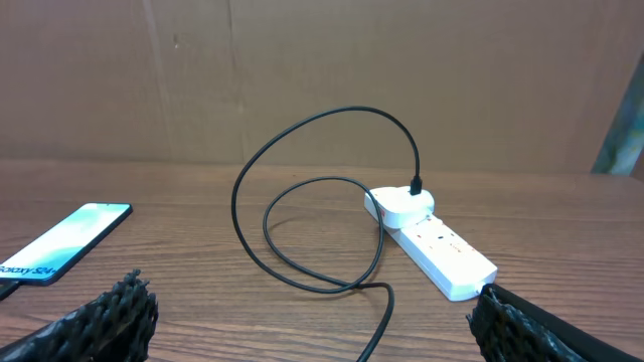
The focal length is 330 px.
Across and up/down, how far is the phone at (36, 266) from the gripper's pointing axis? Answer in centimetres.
The gripper should go 32 cm to the left and 17 cm down.
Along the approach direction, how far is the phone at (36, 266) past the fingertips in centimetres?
21 cm forward.
